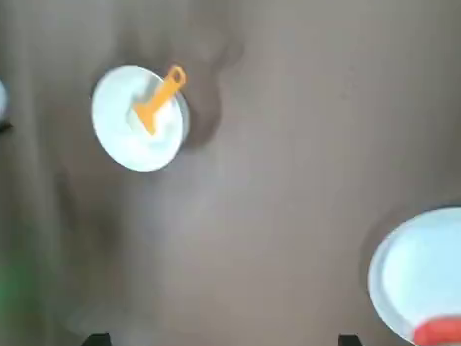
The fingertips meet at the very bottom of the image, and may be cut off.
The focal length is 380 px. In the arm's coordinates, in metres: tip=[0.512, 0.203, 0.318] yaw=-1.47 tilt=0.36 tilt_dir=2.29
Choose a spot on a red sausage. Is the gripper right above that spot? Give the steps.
Red sausage: pixel (446, 330)
Going straight down, the gripper lands at: (321, 167)
Error right in the picture ≈ 0.153 m
Error up in the picture ≈ -0.174 m
Picture right, in the arm's axes = (cos(yaw), sin(yaw)) = (cos(-1.47), sin(-1.47)) = (0.101, -0.995)
Picture up, in the arm's axes = (-sin(yaw), cos(yaw)) = (0.995, 0.101)
Move = error right × picture right + error up × picture up = 0.153 × (0.101, -0.995) + (-0.174) × (0.995, 0.101) = (-0.158, -0.170) m
Goal = tip + move = (0.512, 0.203) + (-0.158, -0.170) = (0.354, 0.033) m
Distance to move = √((-0.158)² + (-0.170)²) = 0.232 m
Lined up (within 0.02 m)? 0.232 ≥ 0.02, so no
